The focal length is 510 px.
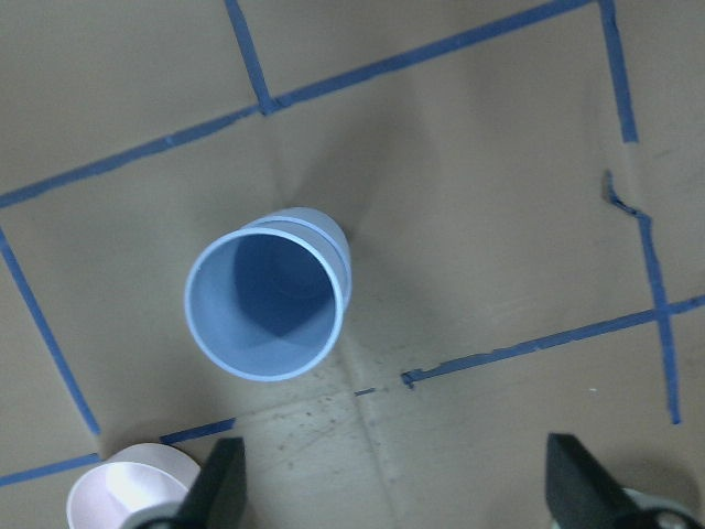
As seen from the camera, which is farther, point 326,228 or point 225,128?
point 225,128

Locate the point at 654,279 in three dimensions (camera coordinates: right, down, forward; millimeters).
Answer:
(224, 14, 385)

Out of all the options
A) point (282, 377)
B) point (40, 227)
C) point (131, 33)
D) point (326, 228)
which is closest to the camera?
point (282, 377)

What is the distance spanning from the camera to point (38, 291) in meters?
0.420

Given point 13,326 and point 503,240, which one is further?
point 13,326

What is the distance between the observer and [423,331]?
40.8cm

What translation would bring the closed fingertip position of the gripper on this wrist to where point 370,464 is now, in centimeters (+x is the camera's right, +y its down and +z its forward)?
(-0.1, 11.8, 28.5)

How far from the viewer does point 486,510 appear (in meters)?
0.451

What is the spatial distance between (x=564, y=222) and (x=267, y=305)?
0.225 meters

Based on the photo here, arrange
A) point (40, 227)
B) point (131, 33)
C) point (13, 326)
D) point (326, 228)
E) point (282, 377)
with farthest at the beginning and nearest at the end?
point (13, 326) > point (40, 227) > point (131, 33) > point (326, 228) > point (282, 377)

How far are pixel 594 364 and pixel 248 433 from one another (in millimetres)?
295

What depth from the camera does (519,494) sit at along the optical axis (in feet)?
1.456

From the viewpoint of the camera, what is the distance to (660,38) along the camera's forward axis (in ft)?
1.117

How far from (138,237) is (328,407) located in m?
0.208

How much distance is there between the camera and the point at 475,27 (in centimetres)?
34.6

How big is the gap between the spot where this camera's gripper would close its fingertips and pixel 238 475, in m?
0.049

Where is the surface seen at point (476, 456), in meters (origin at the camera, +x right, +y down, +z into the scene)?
(0.101, 0.168, 0.436)

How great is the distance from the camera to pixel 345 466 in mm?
447

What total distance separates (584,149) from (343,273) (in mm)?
204

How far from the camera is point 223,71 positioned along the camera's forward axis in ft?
1.193

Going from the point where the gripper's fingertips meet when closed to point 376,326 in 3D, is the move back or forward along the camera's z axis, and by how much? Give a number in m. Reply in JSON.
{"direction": "forward", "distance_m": 0.250}

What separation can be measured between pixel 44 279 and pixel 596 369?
0.455 m

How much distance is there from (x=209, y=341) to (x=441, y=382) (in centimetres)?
21.6

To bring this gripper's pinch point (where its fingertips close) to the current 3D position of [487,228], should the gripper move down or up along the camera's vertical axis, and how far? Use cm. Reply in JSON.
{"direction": "up", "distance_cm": 8.4}

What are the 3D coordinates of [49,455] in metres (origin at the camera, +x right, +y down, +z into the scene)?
(-0.284, 0.179, 0.464)

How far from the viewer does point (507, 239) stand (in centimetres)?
38.4

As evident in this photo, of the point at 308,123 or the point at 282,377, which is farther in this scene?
the point at 308,123
